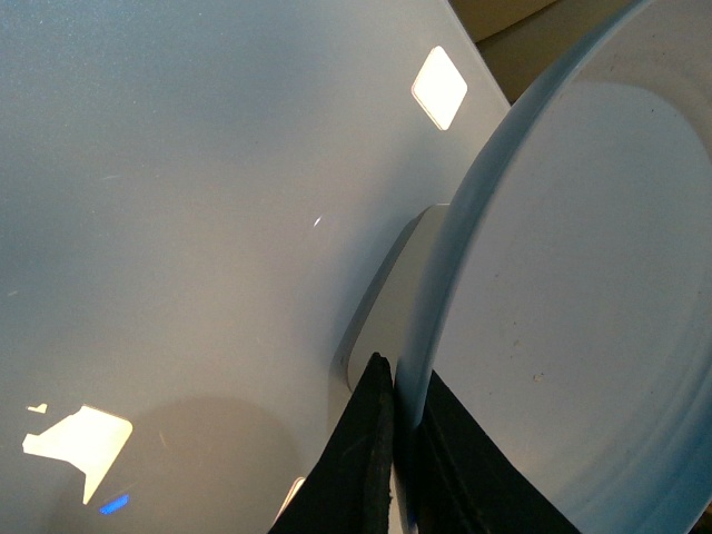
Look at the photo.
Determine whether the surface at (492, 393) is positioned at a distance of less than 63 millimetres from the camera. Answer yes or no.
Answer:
No
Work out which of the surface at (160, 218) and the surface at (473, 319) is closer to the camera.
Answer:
The surface at (473, 319)
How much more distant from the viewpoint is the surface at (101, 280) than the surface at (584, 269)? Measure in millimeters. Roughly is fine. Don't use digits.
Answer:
One hundred eighty-nine millimetres
